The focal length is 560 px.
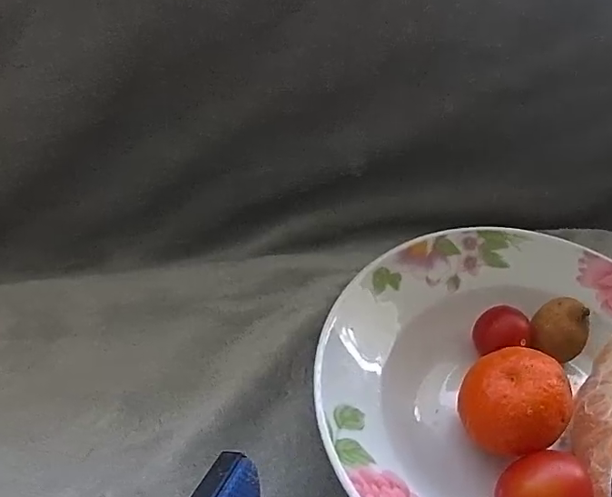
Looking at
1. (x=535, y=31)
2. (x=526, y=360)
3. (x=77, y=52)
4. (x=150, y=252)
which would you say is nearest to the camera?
(x=526, y=360)

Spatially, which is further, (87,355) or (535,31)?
(535,31)

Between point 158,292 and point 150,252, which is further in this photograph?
point 150,252

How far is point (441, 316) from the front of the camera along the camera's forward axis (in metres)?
0.226

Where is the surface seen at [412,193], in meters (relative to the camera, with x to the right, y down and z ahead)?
(0.057, -0.030, 0.295)

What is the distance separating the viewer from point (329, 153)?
0.897 ft

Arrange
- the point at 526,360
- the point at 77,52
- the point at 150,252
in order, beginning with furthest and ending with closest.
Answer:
the point at 150,252 > the point at 77,52 > the point at 526,360

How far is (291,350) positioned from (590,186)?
0.214 m

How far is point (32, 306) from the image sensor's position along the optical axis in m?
0.233

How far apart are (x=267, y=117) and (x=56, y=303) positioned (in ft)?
0.418

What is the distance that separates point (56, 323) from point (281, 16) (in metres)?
0.160

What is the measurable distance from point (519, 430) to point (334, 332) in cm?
7.3

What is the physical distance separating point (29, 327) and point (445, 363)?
181 millimetres

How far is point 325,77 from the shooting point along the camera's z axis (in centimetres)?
24.8

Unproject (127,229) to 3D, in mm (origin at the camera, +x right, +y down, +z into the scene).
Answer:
(-92, -11, 278)

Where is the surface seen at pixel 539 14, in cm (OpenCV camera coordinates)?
(10.6, -11.7, 23.7)

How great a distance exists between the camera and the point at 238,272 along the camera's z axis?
257 mm

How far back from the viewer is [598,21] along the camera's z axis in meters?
0.239

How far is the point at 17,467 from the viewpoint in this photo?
0.175 m

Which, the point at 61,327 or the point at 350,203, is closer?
the point at 61,327

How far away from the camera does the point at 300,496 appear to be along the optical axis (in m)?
0.177

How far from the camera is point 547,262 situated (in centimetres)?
24.1

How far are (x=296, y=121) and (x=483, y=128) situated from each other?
97 mm
